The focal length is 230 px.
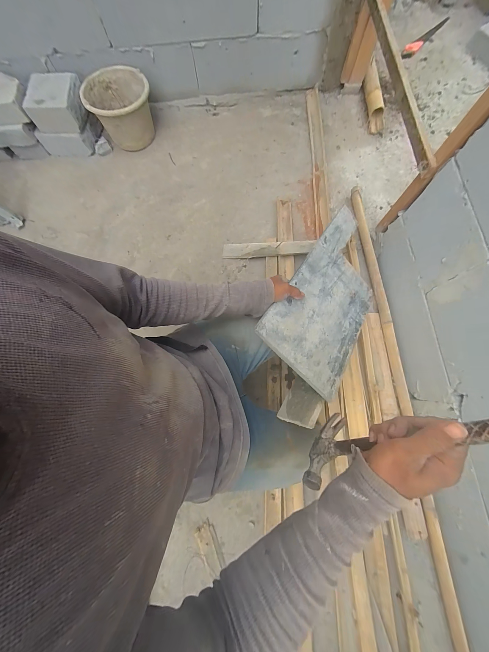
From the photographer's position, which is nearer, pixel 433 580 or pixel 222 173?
pixel 433 580

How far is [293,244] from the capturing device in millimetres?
904

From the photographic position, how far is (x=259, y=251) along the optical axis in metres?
0.922

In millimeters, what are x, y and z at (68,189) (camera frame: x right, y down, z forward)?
(-843, -657, 1098)

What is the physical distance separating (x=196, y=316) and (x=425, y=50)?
1.966 m

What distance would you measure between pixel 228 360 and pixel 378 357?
0.571 metres

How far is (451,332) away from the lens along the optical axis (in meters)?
0.619

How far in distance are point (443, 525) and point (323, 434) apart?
638 millimetres

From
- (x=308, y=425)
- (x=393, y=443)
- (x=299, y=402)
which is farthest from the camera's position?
(x=299, y=402)

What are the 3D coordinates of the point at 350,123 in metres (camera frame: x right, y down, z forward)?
(0.511, -0.975, 1.101)

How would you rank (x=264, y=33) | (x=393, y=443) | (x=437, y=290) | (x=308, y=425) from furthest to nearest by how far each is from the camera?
(x=264, y=33) > (x=437, y=290) > (x=308, y=425) > (x=393, y=443)

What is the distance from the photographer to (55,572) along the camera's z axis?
14.4 cm

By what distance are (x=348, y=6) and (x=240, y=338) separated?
4.624ft

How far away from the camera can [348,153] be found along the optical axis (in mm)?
1072

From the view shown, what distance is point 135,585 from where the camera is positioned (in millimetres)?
193

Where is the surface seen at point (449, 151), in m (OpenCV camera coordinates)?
(0.518, -0.441, 0.578)

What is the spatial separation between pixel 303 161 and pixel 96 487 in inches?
51.93

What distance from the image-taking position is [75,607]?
14.8 cm

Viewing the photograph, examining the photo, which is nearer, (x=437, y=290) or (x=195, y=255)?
(x=437, y=290)

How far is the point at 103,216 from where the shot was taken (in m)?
1.010

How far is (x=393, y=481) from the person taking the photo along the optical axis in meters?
0.246

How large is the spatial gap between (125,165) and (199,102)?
1.619 feet

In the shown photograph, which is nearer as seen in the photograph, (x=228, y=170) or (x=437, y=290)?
(x=437, y=290)
